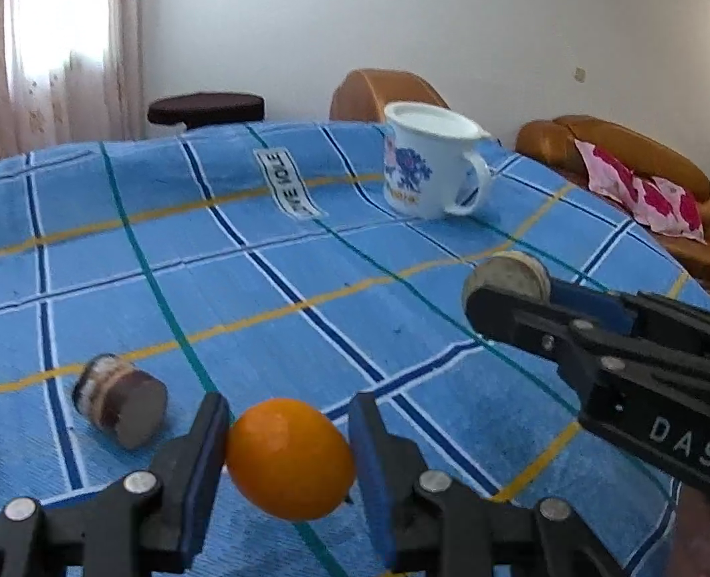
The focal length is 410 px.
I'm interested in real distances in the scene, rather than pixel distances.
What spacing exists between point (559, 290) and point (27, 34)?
176.5 centimetres

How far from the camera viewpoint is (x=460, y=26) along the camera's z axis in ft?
6.77

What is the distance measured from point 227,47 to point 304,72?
0.48m

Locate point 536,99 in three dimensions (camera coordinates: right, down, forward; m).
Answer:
(1.261, -1.250, 2.346)

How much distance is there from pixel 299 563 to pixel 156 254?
0.23 metres

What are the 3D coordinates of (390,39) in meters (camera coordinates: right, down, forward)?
(0.261, -1.458, 2.085)

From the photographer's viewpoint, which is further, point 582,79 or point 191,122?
point 582,79

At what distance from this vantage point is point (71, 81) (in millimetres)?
1381

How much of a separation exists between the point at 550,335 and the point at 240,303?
7.11 inches

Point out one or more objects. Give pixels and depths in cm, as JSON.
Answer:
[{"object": "checked tablecloth", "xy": [139, 279], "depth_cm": 24.7}]

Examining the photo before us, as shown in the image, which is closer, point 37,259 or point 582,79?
point 37,259

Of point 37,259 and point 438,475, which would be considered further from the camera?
point 37,259

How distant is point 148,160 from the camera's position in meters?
0.32

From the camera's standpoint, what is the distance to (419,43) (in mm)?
2112

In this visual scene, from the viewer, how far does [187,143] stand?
34.2 cm

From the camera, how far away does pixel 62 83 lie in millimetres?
1262

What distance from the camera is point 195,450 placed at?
0.08 metres

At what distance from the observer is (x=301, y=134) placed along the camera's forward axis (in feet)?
1.34
